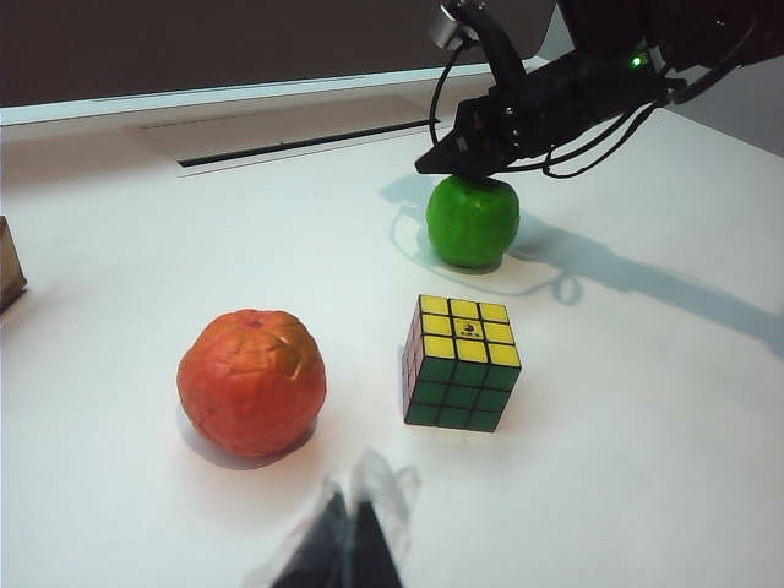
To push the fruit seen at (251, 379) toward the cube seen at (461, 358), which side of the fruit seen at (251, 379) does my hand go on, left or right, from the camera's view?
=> Left
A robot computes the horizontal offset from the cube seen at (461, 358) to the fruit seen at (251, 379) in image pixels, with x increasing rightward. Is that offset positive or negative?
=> Negative
